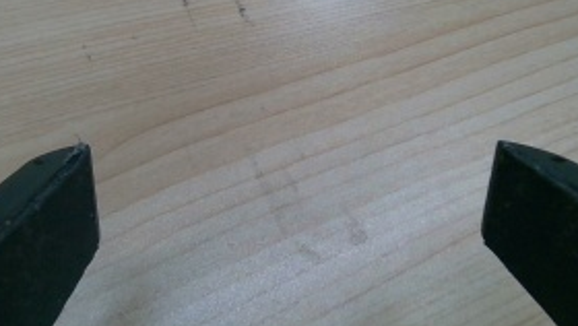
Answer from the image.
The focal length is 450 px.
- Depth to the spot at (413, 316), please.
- 13.0 centimetres.
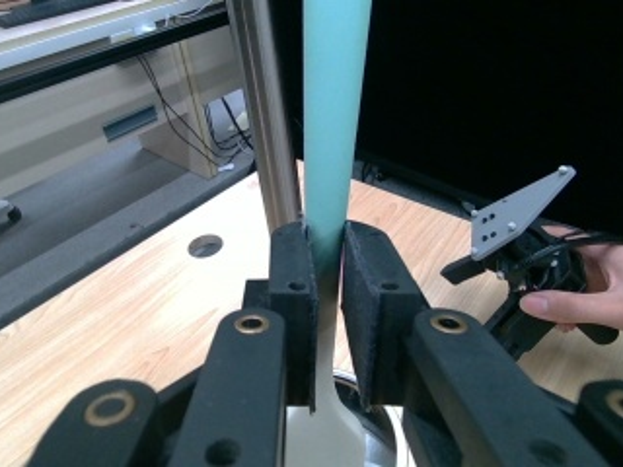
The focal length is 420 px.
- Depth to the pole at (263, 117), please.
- 17.2 centimetres.
